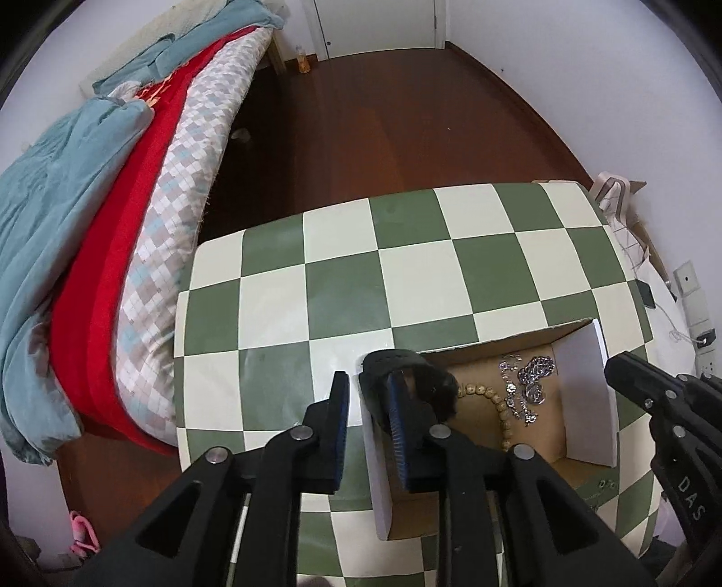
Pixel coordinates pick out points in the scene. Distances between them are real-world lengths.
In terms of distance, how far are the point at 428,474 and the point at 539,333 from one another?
5.64 inches

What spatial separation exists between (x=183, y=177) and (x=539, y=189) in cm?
55.5

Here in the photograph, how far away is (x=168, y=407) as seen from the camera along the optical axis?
0.843 ft

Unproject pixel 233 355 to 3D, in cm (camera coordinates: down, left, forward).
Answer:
(5.0, 13.1, 25.2)

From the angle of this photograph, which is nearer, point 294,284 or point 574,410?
point 574,410

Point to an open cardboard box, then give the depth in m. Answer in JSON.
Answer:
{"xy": [586, 393], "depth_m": 0.161}

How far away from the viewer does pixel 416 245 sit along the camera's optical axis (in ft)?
0.88

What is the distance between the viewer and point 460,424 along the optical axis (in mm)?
206

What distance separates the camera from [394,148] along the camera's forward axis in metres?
0.94

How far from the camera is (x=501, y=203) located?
0.28 m

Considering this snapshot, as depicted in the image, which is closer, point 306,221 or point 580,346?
point 580,346

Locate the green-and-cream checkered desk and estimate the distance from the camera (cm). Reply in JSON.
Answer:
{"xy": [405, 271], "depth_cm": 26.0}

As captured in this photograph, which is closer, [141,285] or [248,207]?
[141,285]

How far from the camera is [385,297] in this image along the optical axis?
0.25 m

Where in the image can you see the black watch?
[405,375]

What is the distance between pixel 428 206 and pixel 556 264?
0.16m

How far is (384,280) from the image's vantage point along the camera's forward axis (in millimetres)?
260

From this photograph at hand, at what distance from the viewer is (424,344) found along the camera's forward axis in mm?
235

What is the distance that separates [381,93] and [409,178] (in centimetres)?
67.8

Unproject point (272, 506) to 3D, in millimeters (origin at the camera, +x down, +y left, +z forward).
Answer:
(46, 21, 49)
